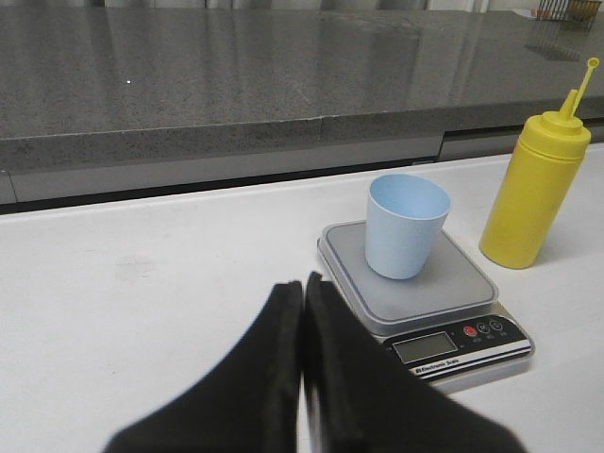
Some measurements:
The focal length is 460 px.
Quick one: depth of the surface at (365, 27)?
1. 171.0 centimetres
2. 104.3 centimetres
2. 104.3 centimetres

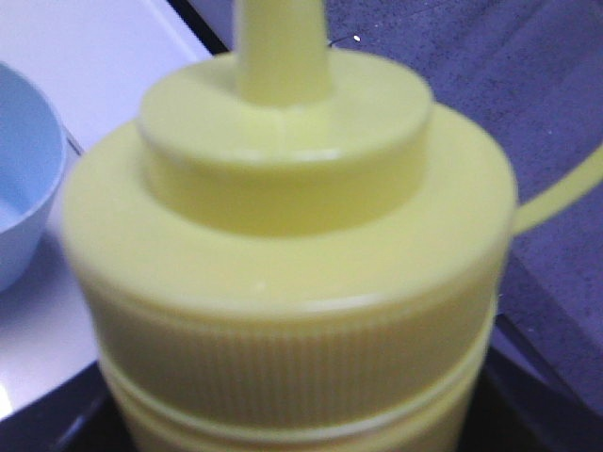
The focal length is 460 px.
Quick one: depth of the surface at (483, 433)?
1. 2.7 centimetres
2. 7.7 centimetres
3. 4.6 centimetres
2. 7.7 centimetres

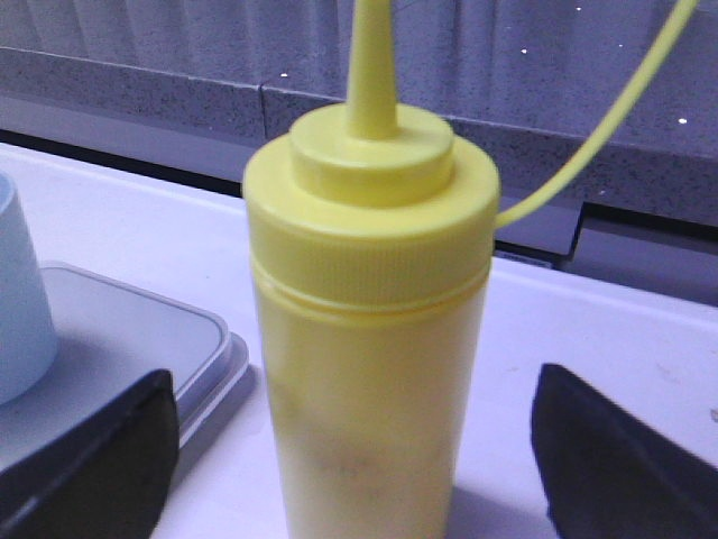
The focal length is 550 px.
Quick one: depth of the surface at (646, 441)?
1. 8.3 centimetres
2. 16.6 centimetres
1. 8.3 centimetres

